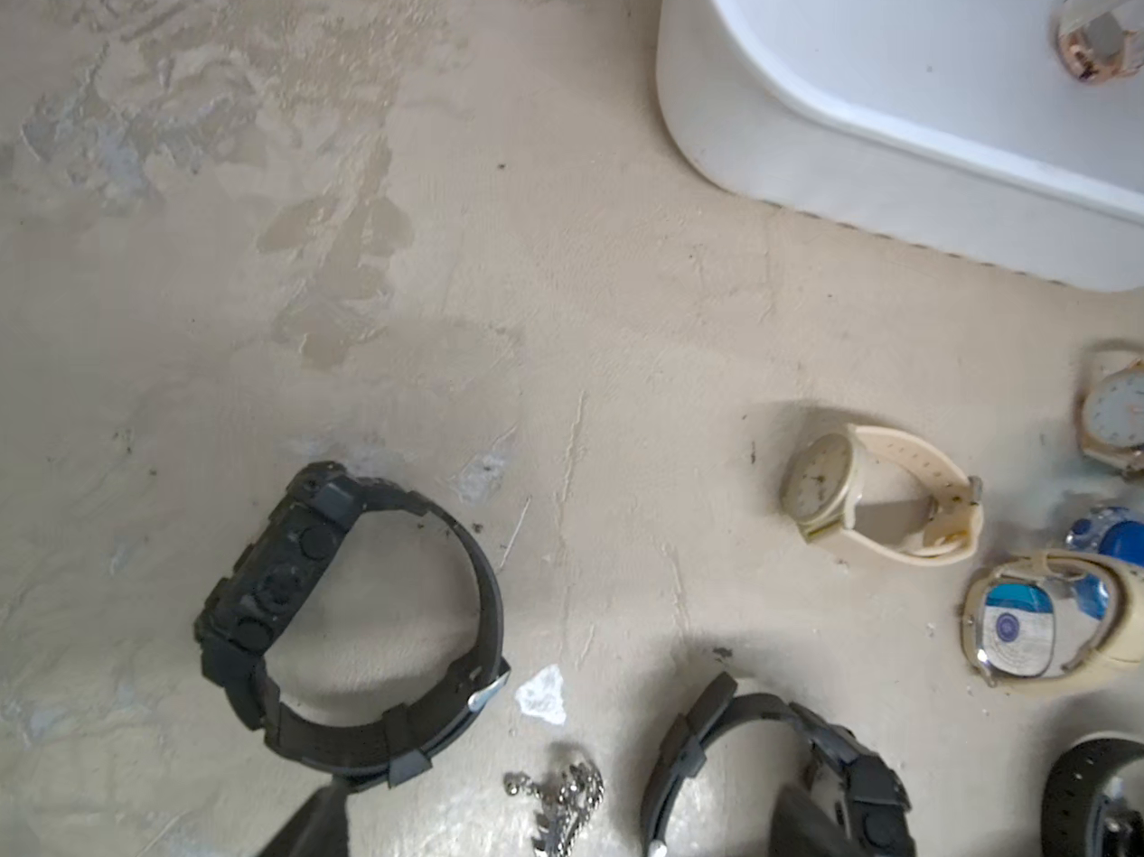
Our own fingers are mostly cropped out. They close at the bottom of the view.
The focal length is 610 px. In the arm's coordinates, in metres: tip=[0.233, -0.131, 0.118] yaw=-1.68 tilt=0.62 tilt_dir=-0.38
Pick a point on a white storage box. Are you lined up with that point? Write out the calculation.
White storage box: at (811, 39)
Where the gripper would land if lowered vertically: (502, 679)
Offset right in the picture ≈ 0.115 m
Offset up in the picture ≈ 0.221 m
Picture right, in the arm's axes = (cos(yaw), sin(yaw)) = (cos(-1.68), sin(-1.68)) = (-0.109, -0.994)
Picture up, in the arm's axes = (-sin(yaw), cos(yaw)) = (0.994, -0.109)
Move = offset right × picture right + offset up × picture up = 0.115 × (-0.109, -0.994) + 0.221 × (0.994, -0.109) = (0.207, -0.138) m
New position = tip + move = (0.233, -0.131) + (0.207, -0.138) = (0.440, -0.269) m
Length of the move = √(0.207² + (-0.138)²) = 0.249 m
Lined up (within 0.02 m)? 0.249 ≥ 0.02, so no
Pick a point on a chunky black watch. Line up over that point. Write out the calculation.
Chunky black watch: at (389, 749)
Where the gripper would land if lowered vertically: (502, 679)
Offset right in the picture ≈ -0.033 m
Offset up in the picture ≈ -0.012 m
Picture right, in the arm's axes = (cos(yaw), sin(yaw)) = (cos(-1.68), sin(-1.68)) = (-0.109, -0.994)
Picture up, in the arm's axes = (-sin(yaw), cos(yaw)) = (0.994, -0.109)
Move = offset right × picture right + offset up × picture up = -0.033 × (-0.109, -0.994) + (-0.012) × (0.994, -0.109) = (-0.008, 0.034) m
New position = tip + move = (0.233, -0.131) + (-0.008, 0.034) = (0.225, -0.097) m
Length of the move = √((-0.008)² + 0.034²) = 0.035 m
Lined up already (within 0.02 m)? 0.035 ≥ 0.02, so no
